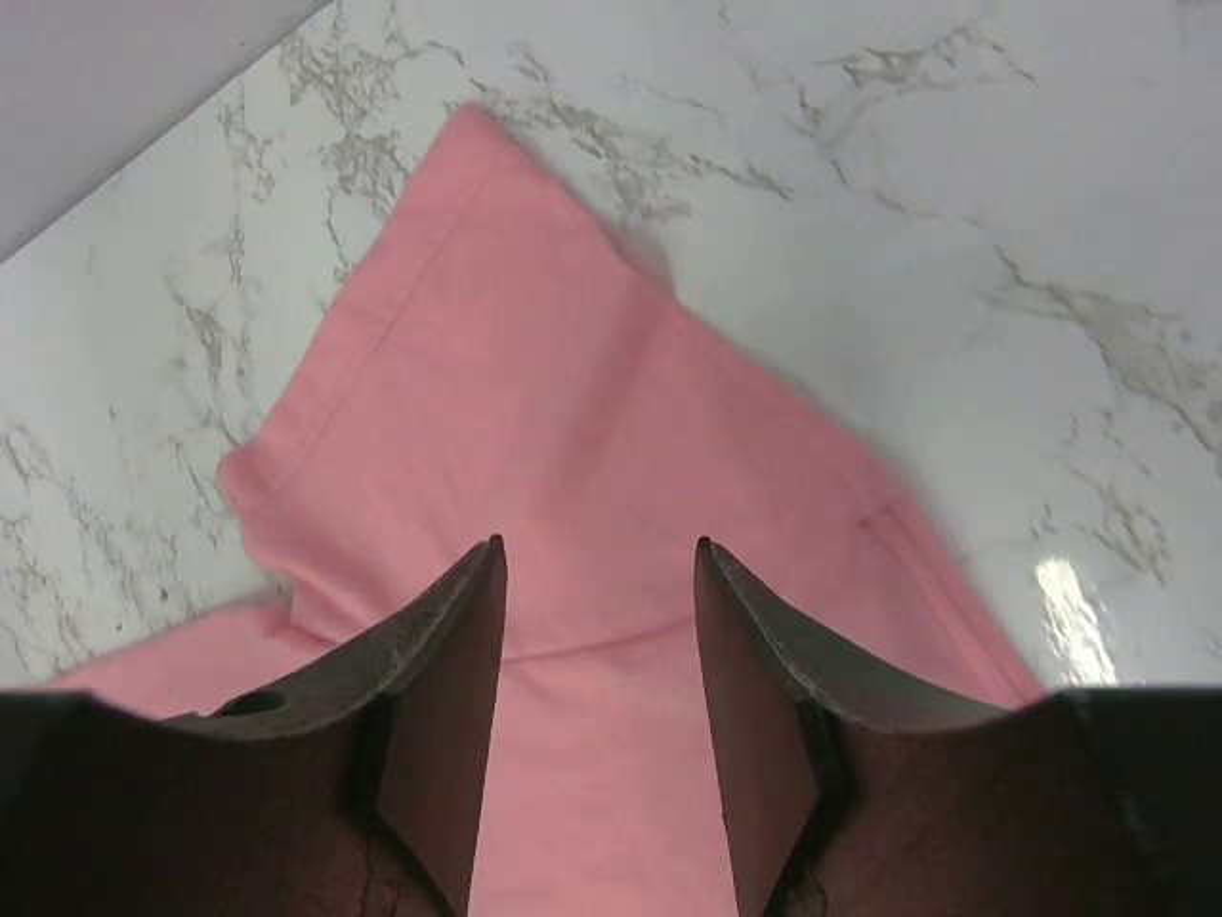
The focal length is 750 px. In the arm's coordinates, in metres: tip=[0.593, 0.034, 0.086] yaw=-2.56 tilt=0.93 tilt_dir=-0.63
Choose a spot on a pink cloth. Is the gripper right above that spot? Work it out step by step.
Pink cloth: pixel (499, 381)
Where the gripper would land: (702, 529)
Gap right in the image ≈ -0.065 m
Gap up in the image ≈ 0.044 m
Image right, in the arm's axes = (cos(yaw), sin(yaw)) = (cos(-2.56), sin(-2.56)) = (-0.836, -0.549)
Image up, in the arm's axes = (-sin(yaw), cos(yaw)) = (0.549, -0.836)
Move = gap right * image right + gap up * image up = -0.065 * (-0.836, -0.549) + 0.044 * (0.549, -0.836) = (0.078, -0.001) m
Goal = tip + move = (0.593, 0.034) + (0.078, -0.001) = (0.671, 0.033) m
Distance to move = sqrt(0.078^2 + (-0.001)^2) = 0.078 m
Lined up (within 0.02 m)? 0.078 >= 0.02, so no
